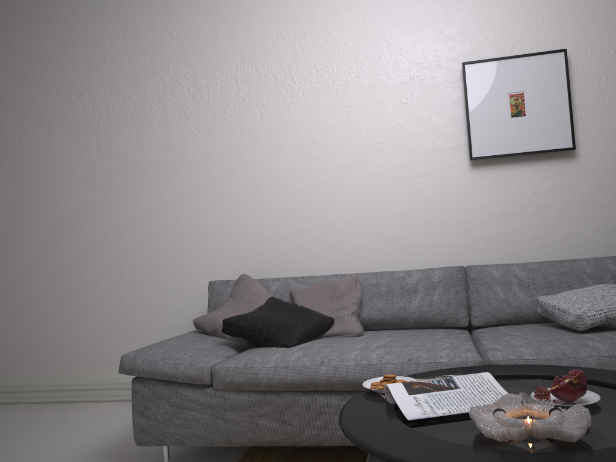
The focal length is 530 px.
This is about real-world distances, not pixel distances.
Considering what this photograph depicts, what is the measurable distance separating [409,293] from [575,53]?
5.53ft

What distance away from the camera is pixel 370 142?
3.27 meters

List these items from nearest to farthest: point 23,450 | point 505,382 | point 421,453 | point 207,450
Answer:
point 421,453 → point 505,382 → point 207,450 → point 23,450

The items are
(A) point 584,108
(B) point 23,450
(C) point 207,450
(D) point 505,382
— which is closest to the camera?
(D) point 505,382

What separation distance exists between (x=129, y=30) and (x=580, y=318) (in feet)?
10.7

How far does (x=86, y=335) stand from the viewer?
359 cm

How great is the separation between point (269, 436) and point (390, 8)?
2.54m

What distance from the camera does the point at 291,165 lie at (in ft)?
11.0

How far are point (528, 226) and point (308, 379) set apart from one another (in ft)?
5.54

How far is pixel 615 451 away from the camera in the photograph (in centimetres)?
103

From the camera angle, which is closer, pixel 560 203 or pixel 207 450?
pixel 207 450

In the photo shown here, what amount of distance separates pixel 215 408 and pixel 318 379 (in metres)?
0.46

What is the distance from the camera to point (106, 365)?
3560 millimetres

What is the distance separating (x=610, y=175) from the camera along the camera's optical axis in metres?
3.01

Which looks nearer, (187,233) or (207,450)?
(207,450)

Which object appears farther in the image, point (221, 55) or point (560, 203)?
point (221, 55)

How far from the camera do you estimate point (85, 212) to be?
11.9 feet

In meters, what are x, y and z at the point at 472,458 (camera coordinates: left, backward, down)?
(-0.28, -1.05, 0.45)

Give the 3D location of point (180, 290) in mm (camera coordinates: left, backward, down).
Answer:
(968, -3474, 382)

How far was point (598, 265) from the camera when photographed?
8.91 feet

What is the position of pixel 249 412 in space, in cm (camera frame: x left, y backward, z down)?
(32, -217, 74)

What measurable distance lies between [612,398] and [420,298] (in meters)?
1.44

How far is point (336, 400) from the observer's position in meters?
2.10
